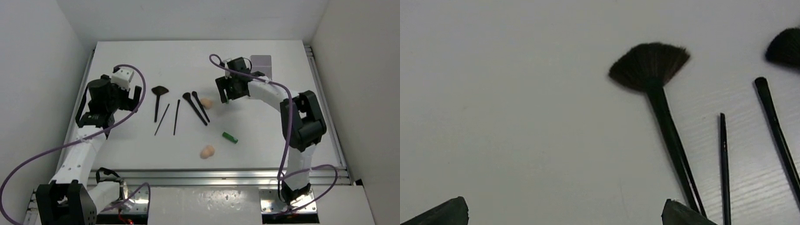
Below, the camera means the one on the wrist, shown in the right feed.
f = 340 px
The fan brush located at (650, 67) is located 24cm from the end effector's fingertips.
